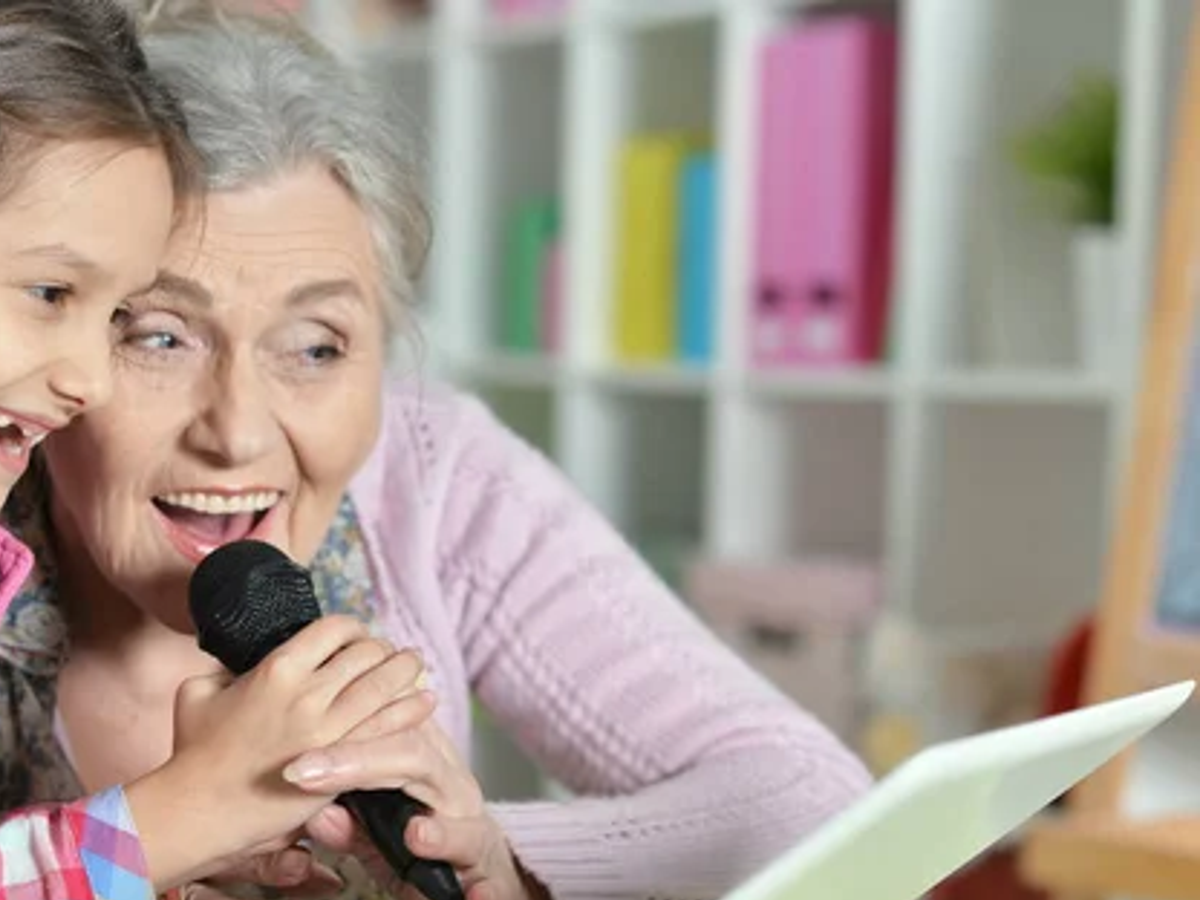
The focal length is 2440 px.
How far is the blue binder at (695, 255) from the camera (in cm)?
358.1
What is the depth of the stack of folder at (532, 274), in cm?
401.2
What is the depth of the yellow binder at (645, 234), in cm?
371.3
